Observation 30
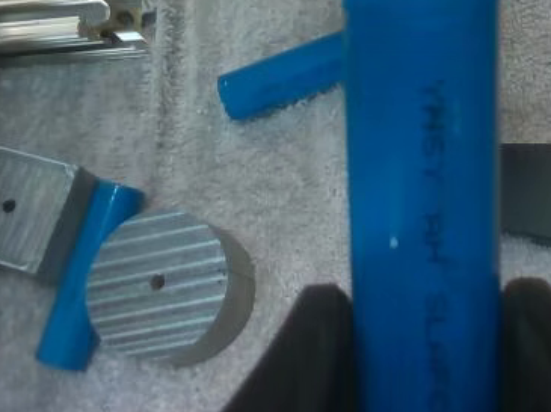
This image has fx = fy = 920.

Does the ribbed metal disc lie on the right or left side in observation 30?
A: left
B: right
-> A
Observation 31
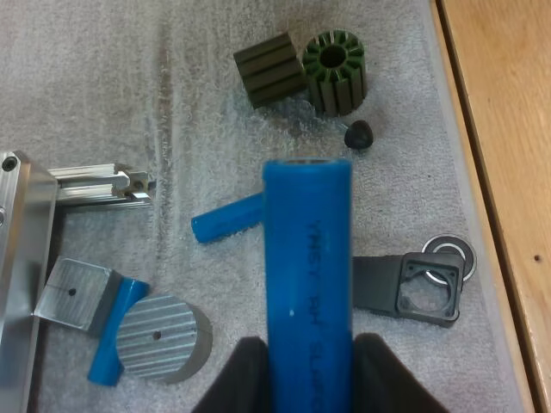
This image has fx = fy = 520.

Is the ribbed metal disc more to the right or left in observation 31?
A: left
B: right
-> A
